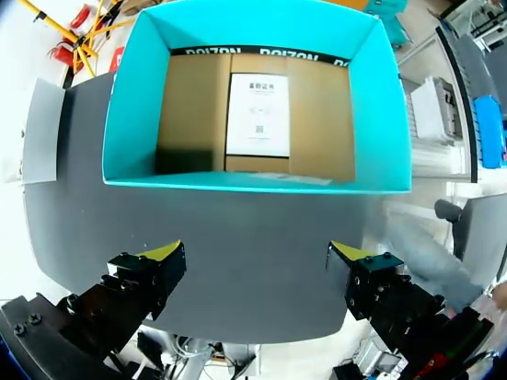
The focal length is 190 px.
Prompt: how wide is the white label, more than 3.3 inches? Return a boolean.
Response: true

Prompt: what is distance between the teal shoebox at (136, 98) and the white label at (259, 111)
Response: 8.6 inches

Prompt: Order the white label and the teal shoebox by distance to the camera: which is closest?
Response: the teal shoebox

